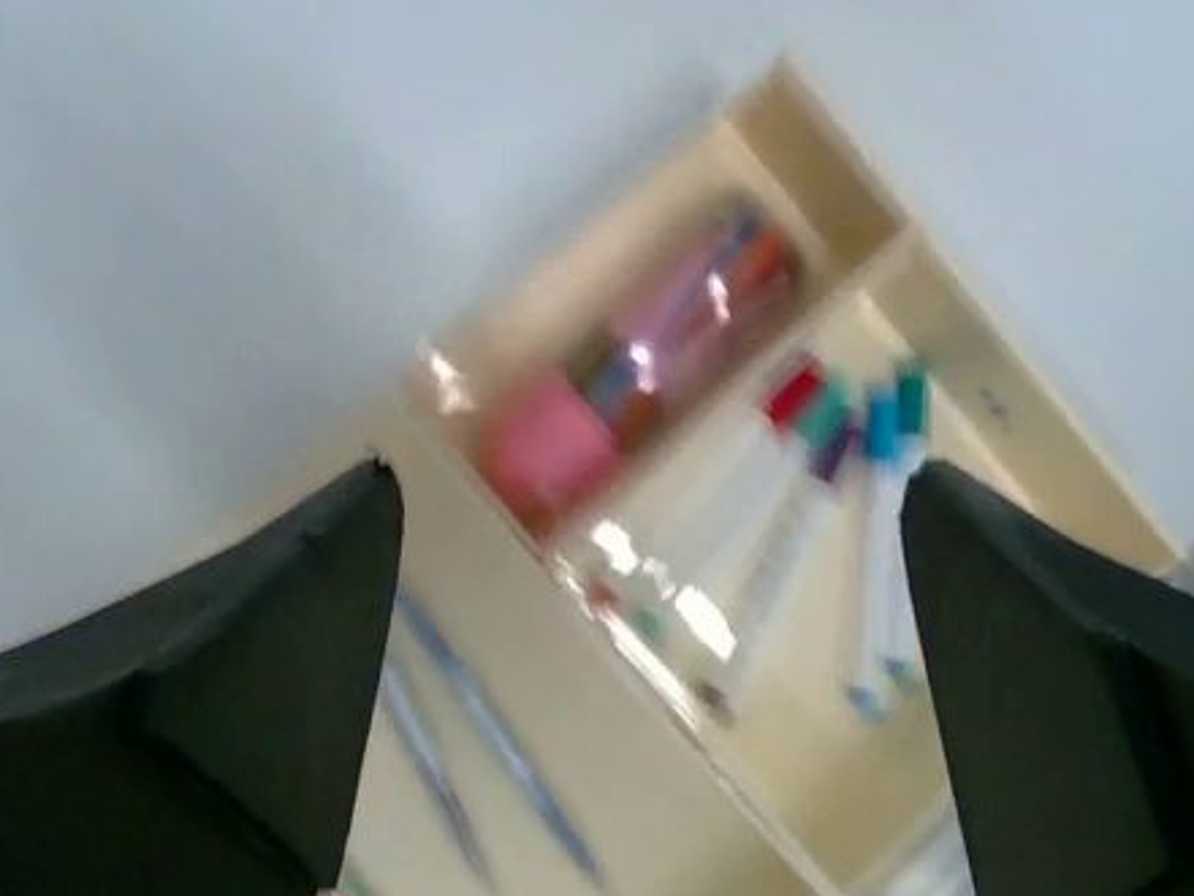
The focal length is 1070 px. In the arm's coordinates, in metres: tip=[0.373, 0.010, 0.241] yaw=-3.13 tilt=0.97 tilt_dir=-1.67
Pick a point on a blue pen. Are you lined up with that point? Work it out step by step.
Blue pen: at (470, 696)
Where the gripper would land if it went straight down: (559, 462)
Error right in the picture: about -0.029 m
Error up in the picture: about -0.083 m
Picture right, in the arm's axes = (cos(yaw), sin(yaw)) = (cos(-3.13), sin(-3.13)) = (-1.000, -0.012)
Picture up, in the arm's axes = (-sin(yaw), cos(yaw)) = (0.012, -1.000)
Move = error right * picture right + error up * picture up = -0.029 * (-1.000, -0.012) + (-0.083) * (0.012, -1.000) = (0.028, 0.083) m
Goal = tip + move = (0.373, 0.010) + (0.028, 0.083) = (0.401, 0.093) m
Length of the move = sqrt(0.028^2 + 0.083^2) = 0.088 m
Lined up (within 0.02 m)? 0.088 >= 0.02, so no
